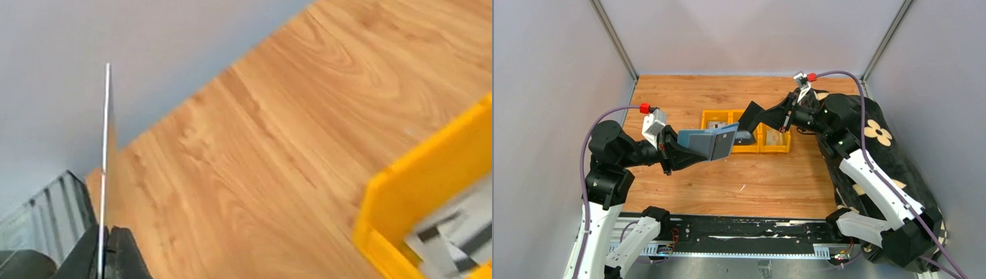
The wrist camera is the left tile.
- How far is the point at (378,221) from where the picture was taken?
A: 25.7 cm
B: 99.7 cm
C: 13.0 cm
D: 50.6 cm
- D: 50.6 cm
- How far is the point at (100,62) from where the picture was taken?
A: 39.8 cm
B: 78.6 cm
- B: 78.6 cm
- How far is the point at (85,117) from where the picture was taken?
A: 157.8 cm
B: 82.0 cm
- B: 82.0 cm
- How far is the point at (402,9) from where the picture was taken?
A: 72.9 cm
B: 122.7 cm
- A: 72.9 cm
